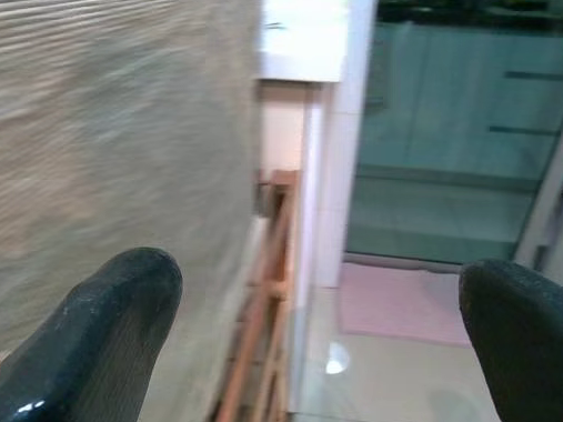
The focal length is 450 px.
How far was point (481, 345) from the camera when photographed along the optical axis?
90 mm

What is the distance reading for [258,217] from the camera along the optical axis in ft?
1.425

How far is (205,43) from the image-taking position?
23.4cm

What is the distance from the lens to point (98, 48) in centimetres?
13.5

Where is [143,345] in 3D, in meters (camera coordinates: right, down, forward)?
(-0.026, 0.025, 0.082)

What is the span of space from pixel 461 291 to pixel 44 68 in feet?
0.374

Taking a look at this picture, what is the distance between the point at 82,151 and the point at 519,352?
0.120m

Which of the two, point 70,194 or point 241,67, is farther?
point 241,67

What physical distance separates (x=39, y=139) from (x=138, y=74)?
5.9cm

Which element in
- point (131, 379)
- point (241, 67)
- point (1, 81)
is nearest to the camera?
point (131, 379)

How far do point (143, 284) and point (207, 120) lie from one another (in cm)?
17.1

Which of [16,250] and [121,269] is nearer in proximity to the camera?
[121,269]

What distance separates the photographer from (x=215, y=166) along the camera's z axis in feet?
0.868

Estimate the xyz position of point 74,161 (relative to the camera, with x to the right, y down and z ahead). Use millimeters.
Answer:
(-58, -14, 127)

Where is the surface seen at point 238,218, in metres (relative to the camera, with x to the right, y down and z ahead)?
(-0.032, 0.006, 0.327)

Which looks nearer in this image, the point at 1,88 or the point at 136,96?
the point at 1,88

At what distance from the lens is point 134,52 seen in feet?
0.519

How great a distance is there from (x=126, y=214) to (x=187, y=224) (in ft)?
0.211

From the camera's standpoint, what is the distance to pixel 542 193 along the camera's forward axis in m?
1.249

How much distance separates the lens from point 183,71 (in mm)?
205

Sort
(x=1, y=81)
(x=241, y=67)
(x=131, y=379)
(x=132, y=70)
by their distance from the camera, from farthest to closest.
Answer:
(x=241, y=67), (x=132, y=70), (x=1, y=81), (x=131, y=379)

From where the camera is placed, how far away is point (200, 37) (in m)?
0.225
